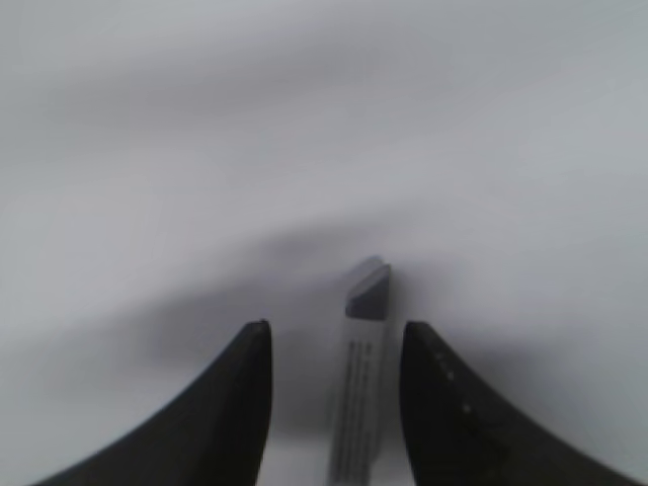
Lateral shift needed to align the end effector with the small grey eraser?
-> right 0.7 centimeters
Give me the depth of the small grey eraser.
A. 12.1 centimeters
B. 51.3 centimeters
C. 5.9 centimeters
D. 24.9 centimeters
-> A
